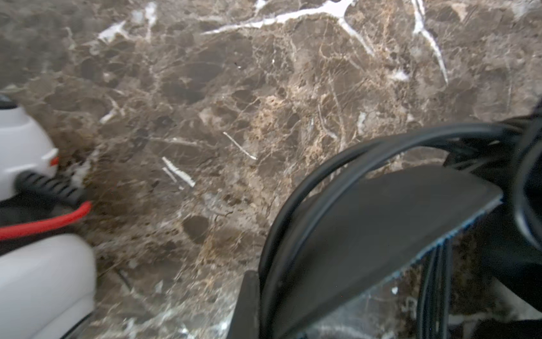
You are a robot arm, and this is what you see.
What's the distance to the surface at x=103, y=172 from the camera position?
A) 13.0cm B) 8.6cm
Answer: A
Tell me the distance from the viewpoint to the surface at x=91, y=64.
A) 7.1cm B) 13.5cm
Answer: B
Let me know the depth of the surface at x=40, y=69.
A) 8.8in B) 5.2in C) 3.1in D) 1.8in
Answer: B
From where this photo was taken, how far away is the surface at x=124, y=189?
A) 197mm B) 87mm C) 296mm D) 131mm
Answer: D
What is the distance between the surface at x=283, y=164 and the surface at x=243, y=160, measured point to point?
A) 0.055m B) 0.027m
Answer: B
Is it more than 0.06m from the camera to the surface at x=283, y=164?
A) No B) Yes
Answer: B
